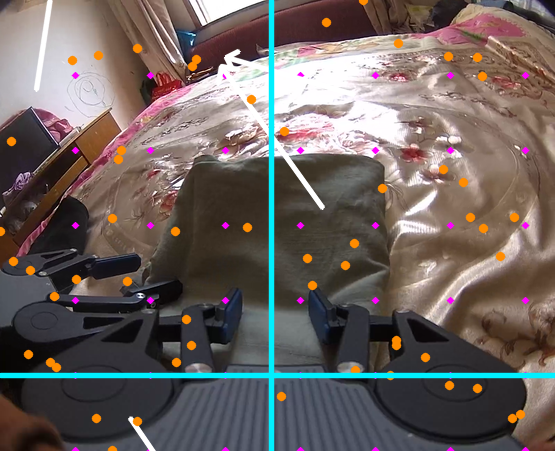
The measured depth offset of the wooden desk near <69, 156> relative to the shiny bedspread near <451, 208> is nine hundred twenty millimetres.
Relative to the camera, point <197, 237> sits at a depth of two hundred millimetres.
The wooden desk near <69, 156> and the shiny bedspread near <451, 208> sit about one thousand six hundred seventy millimetres from each other.
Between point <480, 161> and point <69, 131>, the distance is two thousand ninety-three millimetres.
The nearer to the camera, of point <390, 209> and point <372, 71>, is point <390, 209>.
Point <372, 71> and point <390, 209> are four hundred sixty-four millimetres apart.
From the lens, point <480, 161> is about two hundred one millimetres away.
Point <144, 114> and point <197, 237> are one thousand one hundred twenty-six millimetres apart.
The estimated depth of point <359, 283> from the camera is one hundred forty-five millimetres.
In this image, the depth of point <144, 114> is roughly one thousand twelve millimetres.
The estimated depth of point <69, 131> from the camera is one thousand two hundred ninety-five millimetres.
